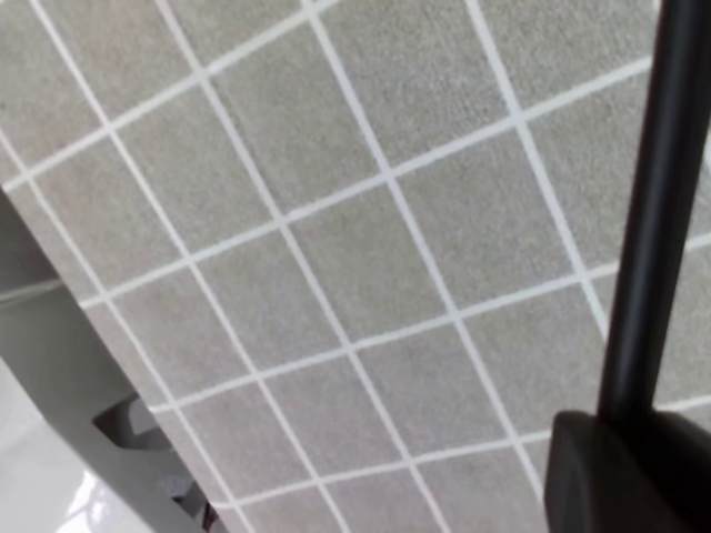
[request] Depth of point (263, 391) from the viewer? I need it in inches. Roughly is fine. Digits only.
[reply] 10
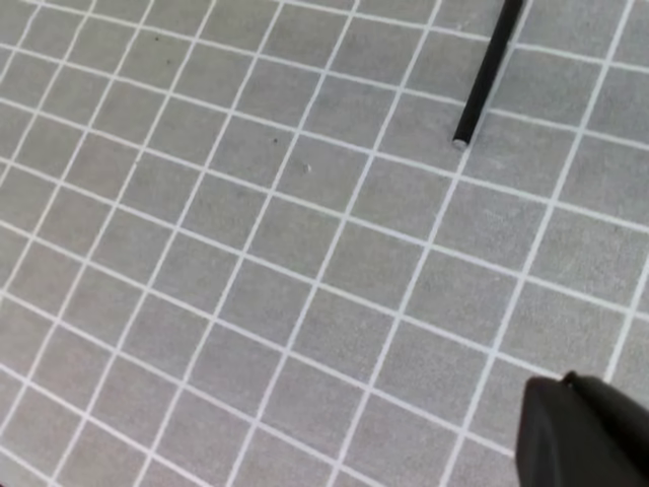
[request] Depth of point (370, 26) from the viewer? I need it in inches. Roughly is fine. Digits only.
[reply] 14
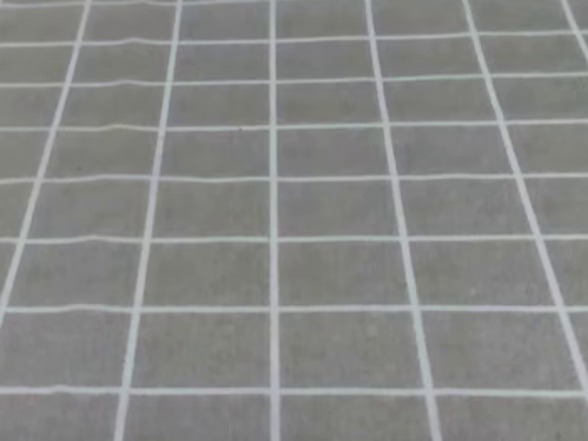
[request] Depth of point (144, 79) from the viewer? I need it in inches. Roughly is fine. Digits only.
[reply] 19
